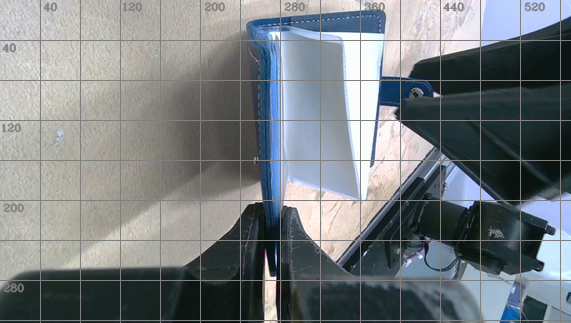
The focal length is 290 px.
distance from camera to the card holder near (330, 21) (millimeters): 155
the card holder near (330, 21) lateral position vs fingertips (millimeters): right by 30
